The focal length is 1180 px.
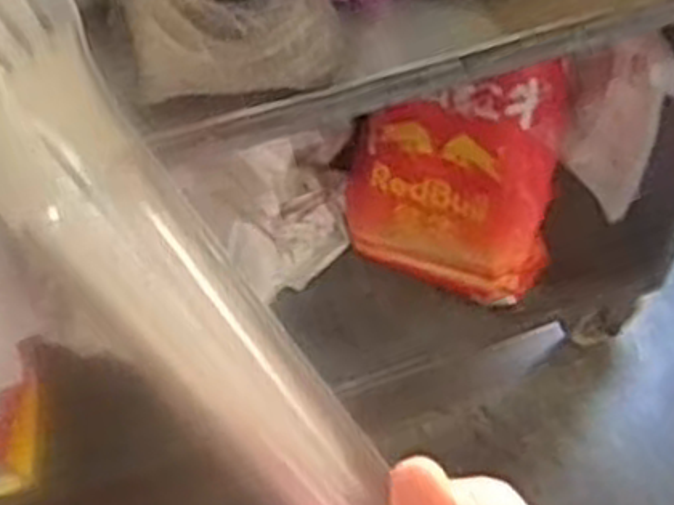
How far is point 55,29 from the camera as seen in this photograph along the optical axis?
0.325m

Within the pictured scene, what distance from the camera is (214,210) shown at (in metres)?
1.442

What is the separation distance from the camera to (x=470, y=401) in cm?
165.0

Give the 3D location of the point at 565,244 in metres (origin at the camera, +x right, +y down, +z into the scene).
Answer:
(0.332, -0.011, 1.717)

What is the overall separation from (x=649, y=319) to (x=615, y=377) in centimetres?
14.8

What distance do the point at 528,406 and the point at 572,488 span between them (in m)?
0.127

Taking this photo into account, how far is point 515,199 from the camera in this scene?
1.503 m

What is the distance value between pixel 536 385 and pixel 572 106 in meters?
0.397

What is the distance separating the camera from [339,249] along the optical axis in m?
1.594

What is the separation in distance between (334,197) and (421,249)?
6.45 inches

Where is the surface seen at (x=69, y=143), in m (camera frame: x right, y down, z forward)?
(-0.074, -0.030, 0.327)

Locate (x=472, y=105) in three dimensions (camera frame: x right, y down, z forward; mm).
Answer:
(162, -176, 1420)

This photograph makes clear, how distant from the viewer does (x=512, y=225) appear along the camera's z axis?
150.5 cm

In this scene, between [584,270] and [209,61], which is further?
[584,270]

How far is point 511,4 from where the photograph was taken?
3.813 ft

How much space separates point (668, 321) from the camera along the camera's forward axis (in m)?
1.774

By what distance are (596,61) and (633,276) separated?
1.068ft

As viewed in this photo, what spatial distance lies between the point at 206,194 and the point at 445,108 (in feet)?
1.007

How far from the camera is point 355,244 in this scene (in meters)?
1.555
